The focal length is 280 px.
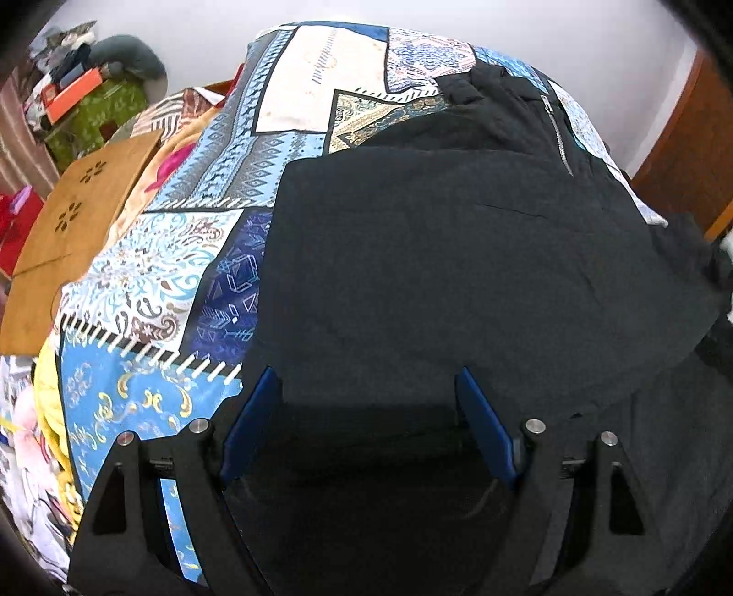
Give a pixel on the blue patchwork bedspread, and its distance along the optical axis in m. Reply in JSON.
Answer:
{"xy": [151, 284], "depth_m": 0.139}

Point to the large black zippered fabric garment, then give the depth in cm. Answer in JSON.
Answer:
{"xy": [458, 257], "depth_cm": 15.2}

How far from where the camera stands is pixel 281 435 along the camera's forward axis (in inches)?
4.39

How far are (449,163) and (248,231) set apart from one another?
6.30 inches

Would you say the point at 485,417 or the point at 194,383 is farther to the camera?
the point at 194,383

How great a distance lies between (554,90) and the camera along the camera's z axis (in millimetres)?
413

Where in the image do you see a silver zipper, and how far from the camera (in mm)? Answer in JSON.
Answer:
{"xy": [557, 133], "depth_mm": 212}

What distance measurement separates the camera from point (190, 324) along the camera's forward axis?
144 mm

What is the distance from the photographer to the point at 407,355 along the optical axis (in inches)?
4.93

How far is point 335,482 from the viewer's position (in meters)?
0.103

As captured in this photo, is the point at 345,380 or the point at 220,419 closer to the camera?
the point at 220,419

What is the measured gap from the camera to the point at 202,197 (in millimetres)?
218

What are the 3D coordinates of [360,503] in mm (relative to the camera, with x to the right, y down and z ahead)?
(-3, 90, 98)

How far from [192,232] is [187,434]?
6.83 inches

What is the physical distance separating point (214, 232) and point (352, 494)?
0.193m

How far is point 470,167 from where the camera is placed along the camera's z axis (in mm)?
189

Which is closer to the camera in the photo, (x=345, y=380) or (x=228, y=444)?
(x=228, y=444)

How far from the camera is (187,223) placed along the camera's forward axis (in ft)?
0.637

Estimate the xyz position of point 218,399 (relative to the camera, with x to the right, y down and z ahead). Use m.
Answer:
(-0.081, 0.056, 0.130)

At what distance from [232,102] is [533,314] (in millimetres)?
407
